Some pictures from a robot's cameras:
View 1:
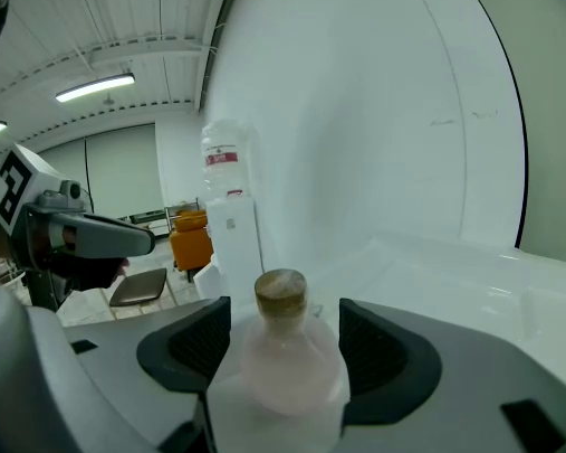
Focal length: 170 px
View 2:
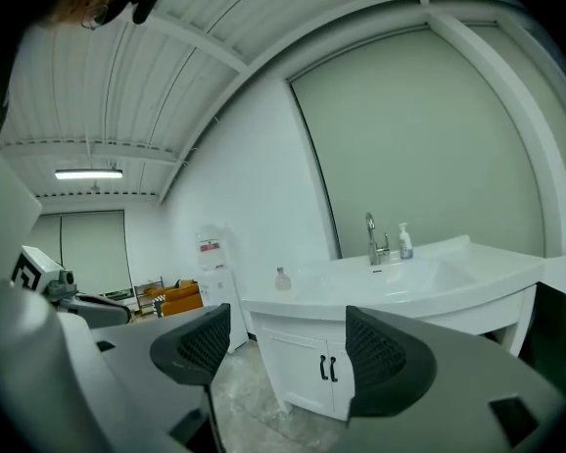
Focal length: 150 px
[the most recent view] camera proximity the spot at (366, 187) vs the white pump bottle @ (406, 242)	white pump bottle @ (406, 242)
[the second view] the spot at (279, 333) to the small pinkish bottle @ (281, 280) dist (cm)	24.5
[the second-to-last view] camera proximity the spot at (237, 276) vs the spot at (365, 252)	spot at (365, 252)
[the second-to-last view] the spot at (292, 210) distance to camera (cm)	66.8
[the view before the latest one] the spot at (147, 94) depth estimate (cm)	208.4
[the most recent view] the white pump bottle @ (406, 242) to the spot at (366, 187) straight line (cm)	44.6
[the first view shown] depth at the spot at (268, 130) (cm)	69.9
